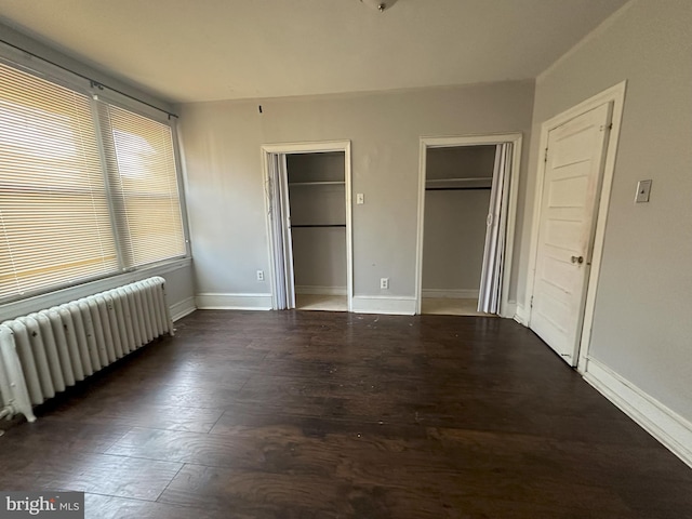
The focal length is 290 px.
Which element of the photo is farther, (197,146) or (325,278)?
(325,278)

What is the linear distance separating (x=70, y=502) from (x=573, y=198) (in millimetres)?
3698

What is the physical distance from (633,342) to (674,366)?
10.8 inches

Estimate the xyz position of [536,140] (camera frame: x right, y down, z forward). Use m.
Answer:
(1.95, -1.22, 2.96)

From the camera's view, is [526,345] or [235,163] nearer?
[526,345]

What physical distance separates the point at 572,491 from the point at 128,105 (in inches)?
172

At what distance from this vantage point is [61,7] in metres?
1.75

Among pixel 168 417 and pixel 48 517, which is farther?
pixel 168 417

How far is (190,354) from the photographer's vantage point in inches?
107

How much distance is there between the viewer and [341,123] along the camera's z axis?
10.8 ft

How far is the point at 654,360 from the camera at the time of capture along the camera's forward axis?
67.0 inches

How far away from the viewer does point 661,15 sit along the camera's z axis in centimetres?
163

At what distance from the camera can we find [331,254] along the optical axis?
4410mm

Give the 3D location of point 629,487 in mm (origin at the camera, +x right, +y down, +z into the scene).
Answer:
(1341, 1075, 1369)

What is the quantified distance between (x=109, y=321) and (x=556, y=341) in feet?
12.6

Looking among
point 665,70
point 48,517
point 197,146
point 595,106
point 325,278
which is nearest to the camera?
point 48,517

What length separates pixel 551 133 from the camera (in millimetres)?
2713

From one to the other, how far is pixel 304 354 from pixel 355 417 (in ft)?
3.14

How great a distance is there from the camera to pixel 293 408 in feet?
6.38

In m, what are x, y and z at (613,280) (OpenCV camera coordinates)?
(1.85, 0.15, 2.00)

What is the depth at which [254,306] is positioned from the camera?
154 inches

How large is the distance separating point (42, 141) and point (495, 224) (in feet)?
13.6

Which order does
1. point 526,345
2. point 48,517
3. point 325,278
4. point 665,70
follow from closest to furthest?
point 48,517, point 665,70, point 526,345, point 325,278
